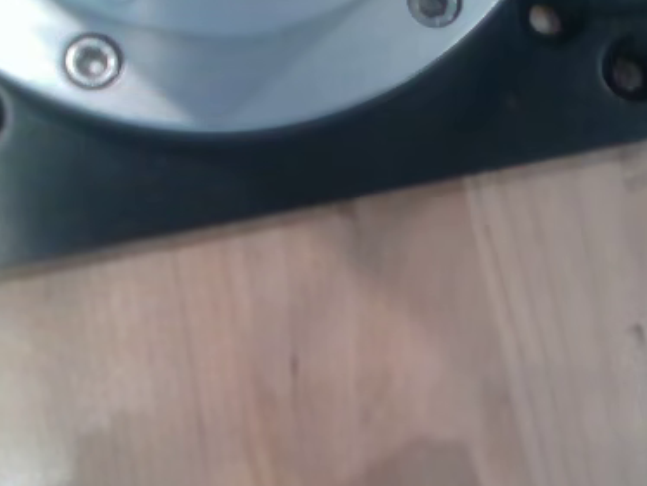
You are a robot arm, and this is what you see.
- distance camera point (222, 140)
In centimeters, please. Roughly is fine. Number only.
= 16
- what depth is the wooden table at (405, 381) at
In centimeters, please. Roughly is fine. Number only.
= 18
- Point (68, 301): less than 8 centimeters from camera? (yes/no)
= No.
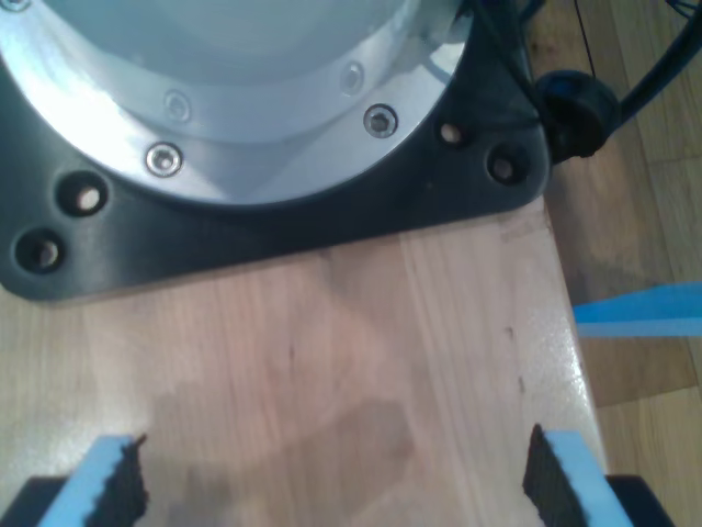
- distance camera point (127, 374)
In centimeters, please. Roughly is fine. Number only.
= 18
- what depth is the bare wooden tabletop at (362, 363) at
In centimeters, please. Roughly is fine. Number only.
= 18
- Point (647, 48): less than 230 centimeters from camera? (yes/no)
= Yes.
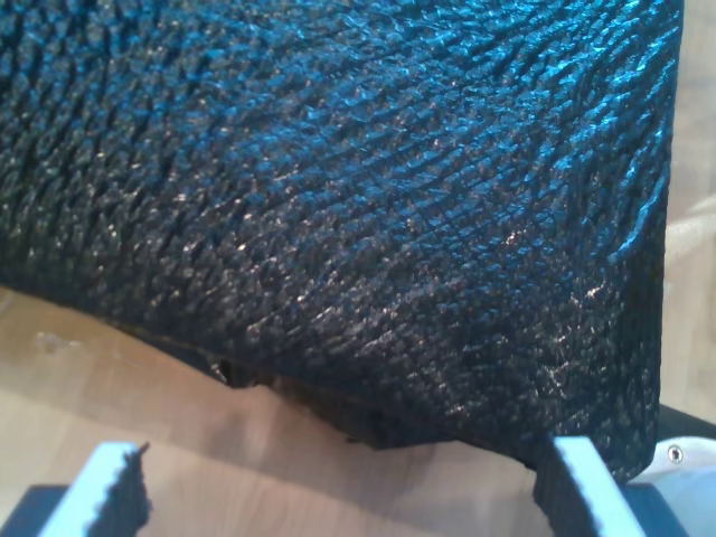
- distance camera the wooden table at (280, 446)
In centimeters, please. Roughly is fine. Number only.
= 32
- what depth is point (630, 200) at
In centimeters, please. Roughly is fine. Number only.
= 31
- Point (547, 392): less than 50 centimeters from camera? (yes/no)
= Yes.
